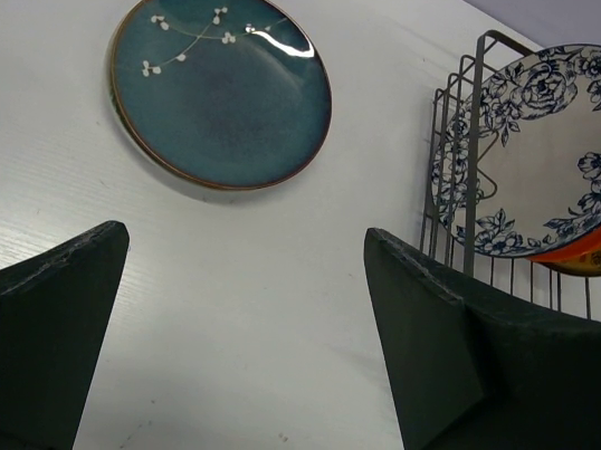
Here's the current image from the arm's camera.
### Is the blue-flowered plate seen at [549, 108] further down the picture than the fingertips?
no

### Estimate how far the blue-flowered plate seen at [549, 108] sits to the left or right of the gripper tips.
0.27 meters right

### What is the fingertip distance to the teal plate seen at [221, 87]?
0.30 meters

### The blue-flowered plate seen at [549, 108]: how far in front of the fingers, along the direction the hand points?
0.23 meters

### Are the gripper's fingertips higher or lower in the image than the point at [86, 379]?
higher

